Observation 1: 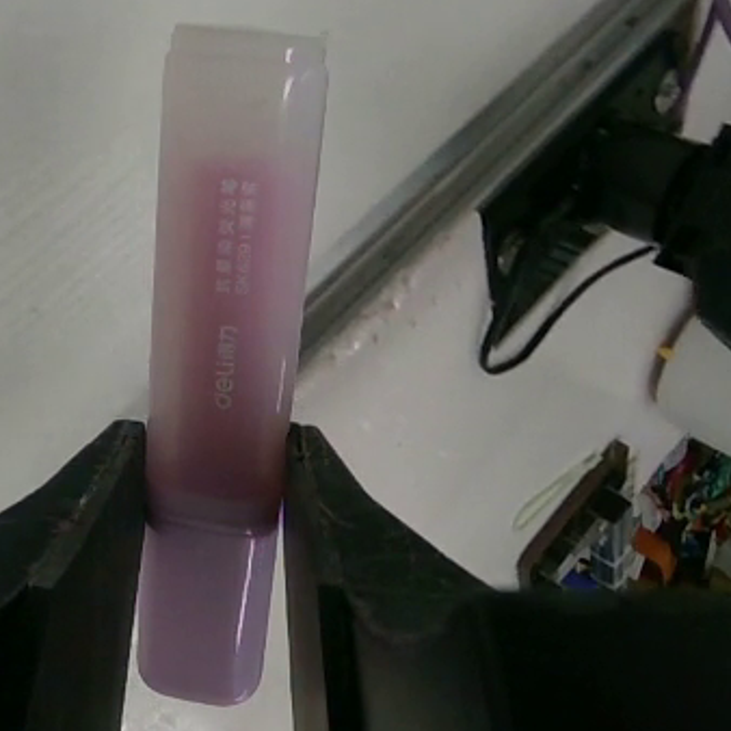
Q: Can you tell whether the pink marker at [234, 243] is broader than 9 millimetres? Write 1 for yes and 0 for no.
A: 1
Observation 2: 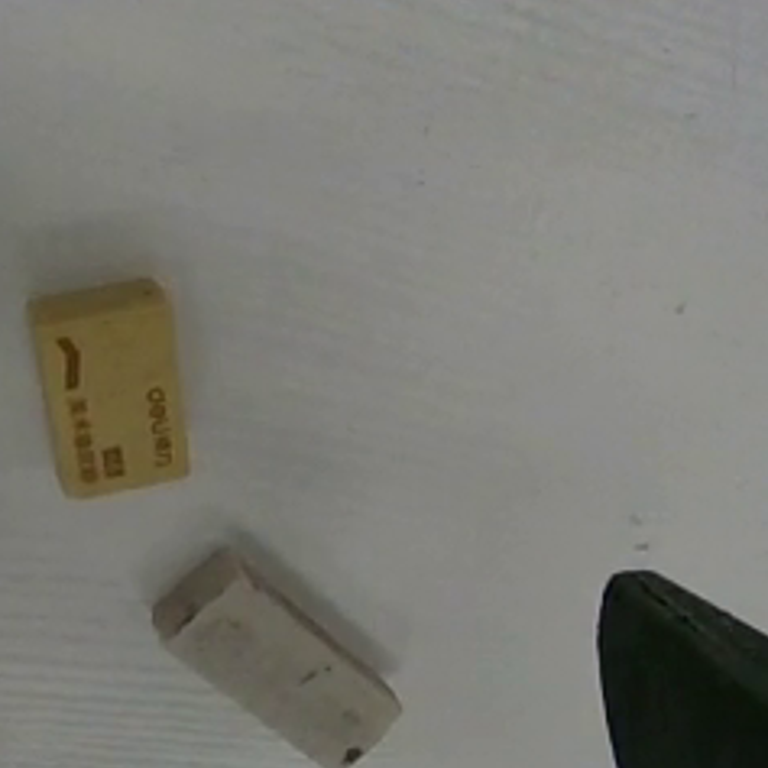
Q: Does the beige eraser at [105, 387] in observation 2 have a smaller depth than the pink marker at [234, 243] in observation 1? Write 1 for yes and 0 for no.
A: 0
